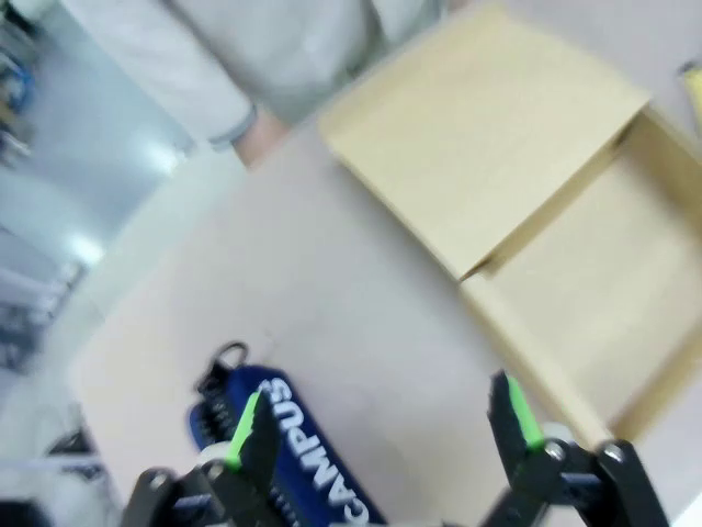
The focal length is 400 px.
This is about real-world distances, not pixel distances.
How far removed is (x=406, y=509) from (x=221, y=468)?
0.294 meters

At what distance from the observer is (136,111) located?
1270 mm

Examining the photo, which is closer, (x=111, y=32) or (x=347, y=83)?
(x=111, y=32)

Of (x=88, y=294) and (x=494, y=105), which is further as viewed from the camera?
(x=88, y=294)

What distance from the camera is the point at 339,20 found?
16.85 inches

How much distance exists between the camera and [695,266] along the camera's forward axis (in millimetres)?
301

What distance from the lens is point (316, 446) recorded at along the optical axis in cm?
31.6

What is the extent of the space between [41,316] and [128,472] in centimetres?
195.0

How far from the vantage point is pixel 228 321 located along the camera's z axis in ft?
1.351

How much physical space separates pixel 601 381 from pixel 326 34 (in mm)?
494

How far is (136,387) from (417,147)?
41.4 centimetres

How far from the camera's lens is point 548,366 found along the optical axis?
247mm

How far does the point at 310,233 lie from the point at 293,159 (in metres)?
0.096

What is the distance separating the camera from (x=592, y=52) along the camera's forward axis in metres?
0.384

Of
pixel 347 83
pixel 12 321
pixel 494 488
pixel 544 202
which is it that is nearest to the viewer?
pixel 544 202

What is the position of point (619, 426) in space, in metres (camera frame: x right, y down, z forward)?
(0.242, 0.142, 0.282)

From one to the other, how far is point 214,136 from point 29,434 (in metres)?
2.209

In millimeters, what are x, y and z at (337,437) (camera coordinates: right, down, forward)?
(-14, 159, 355)

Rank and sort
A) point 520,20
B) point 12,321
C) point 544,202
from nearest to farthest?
point 544,202 < point 520,20 < point 12,321

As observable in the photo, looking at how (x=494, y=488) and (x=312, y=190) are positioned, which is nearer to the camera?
(x=494, y=488)

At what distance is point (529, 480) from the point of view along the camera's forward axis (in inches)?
3.33

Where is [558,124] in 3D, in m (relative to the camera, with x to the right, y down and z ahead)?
(0.175, -0.122, 0.290)

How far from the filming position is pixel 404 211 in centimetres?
30.3
